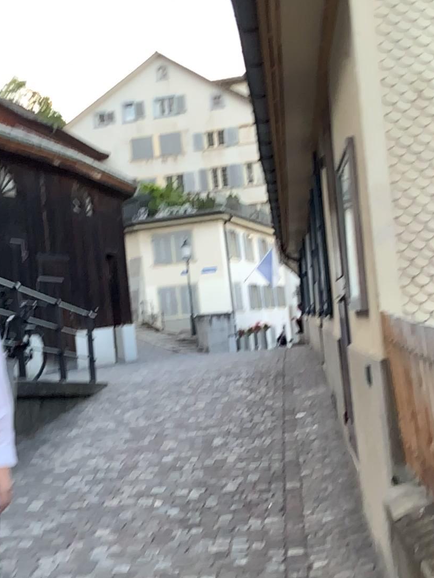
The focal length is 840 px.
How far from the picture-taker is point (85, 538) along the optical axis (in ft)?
16.0

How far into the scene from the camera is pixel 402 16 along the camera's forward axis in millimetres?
3030

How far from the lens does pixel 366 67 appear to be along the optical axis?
304cm

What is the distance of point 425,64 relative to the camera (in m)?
3.02

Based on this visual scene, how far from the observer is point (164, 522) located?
16.5 ft

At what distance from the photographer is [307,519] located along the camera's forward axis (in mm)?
4794

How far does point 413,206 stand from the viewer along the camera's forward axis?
301 cm

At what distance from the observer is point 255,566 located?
13.6 feet
